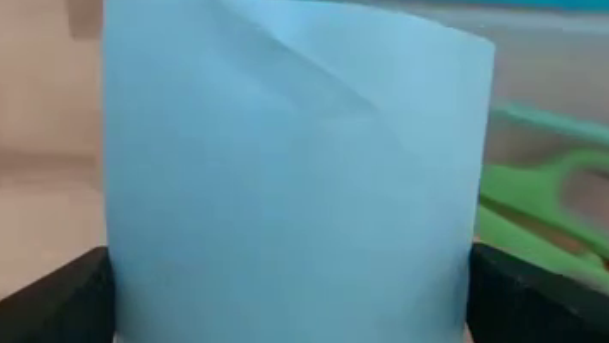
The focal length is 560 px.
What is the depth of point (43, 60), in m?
0.184
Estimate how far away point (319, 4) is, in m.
0.077
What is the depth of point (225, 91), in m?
0.081
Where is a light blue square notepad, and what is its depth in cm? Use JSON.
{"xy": [295, 110], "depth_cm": 7.9}
